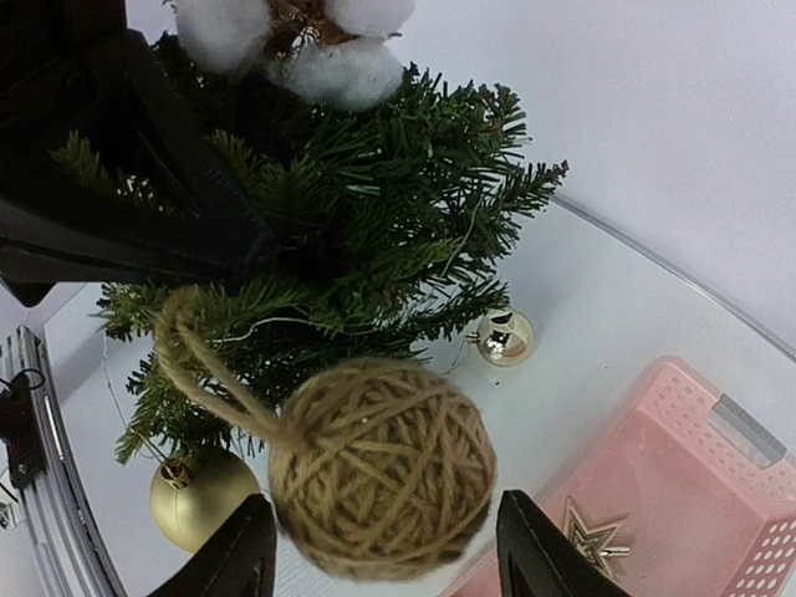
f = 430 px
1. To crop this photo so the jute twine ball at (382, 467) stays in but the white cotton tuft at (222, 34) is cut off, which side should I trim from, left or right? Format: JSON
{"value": "left"}
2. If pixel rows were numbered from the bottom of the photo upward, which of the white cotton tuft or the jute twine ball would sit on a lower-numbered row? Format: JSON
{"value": "the jute twine ball"}
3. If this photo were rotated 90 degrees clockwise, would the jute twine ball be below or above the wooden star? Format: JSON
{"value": "above"}
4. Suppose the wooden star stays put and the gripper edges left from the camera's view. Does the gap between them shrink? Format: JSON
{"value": "no"}
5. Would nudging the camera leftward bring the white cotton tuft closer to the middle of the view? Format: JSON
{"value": "yes"}
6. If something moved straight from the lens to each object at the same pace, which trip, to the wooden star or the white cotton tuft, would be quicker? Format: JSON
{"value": "the white cotton tuft"}
